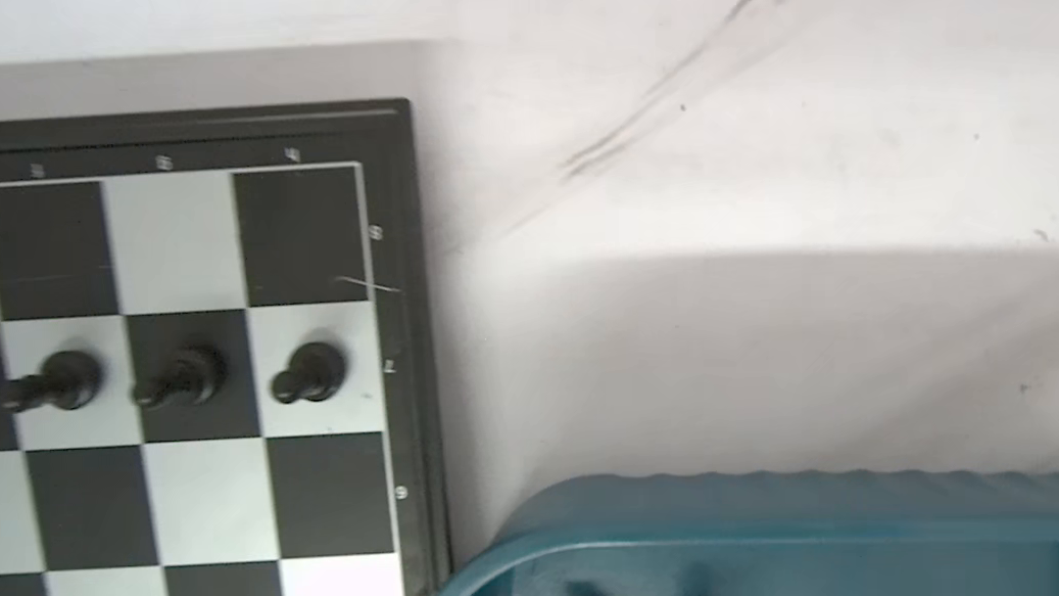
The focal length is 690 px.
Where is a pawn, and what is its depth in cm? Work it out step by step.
Location: (192, 379)
Opposite edges: (150, 410), (218, 354)
Apparent span = √((218 - 150)² + (410 - 354)²) = 88 px
Physical span ≈ 2.2 cm
Depth = focal length · physical span / apparent span = 690 · 2.2 / 88 = 17.3 cm
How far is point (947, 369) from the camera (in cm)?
21.5
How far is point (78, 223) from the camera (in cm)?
19.1
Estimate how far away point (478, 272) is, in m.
0.212
